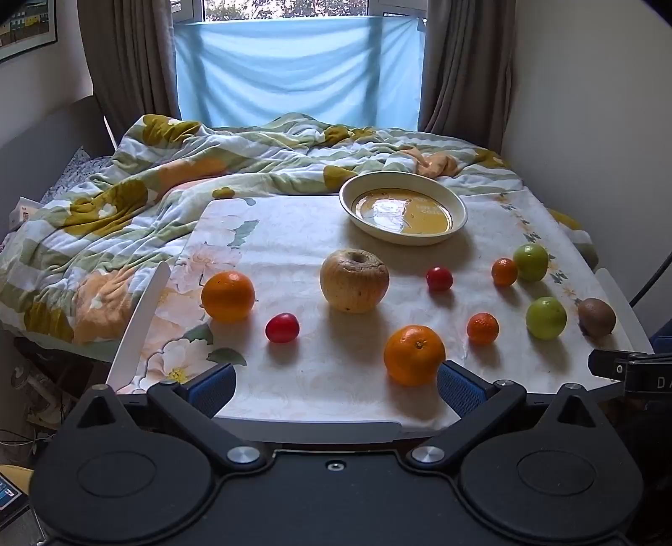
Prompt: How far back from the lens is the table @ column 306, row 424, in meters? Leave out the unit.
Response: 0.218

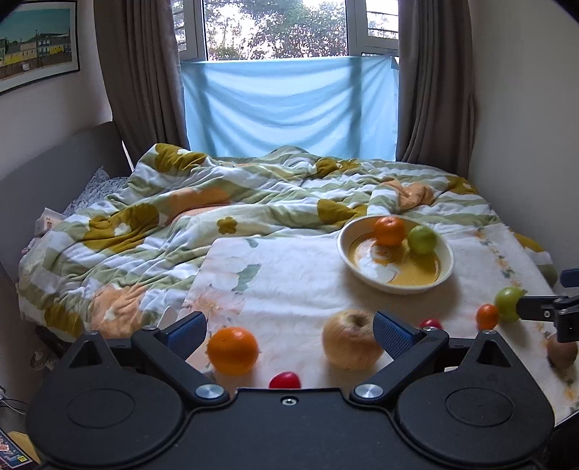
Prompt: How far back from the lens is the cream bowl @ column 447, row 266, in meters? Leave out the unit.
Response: 0.371

